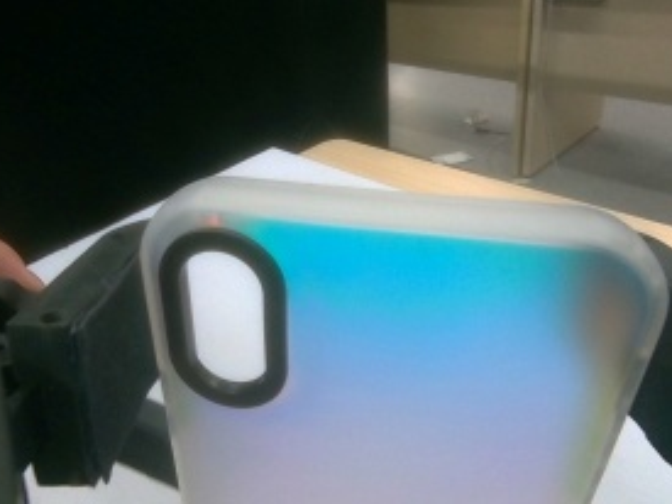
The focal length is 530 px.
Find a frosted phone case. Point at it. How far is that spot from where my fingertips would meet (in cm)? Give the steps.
Where the fingertips would meet: at (364, 242), depth ≈ 11.2 cm
Frosted phone case: at (460, 321), depth ≈ 7.0 cm
Forward = object depth − fingertip depth = 7.0 − 11.2 = -4.2 cm
Right of the fingertips ≈ 0.9 cm
Down from the fingertips ≈ 0.8 cm
Distance = √(forward² + right² + down²) = √((-4.2)² + 0.9² + 0.8²) = 4.4 cm
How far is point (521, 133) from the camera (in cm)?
172.5
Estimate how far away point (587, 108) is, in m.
1.948
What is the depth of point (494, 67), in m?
1.696
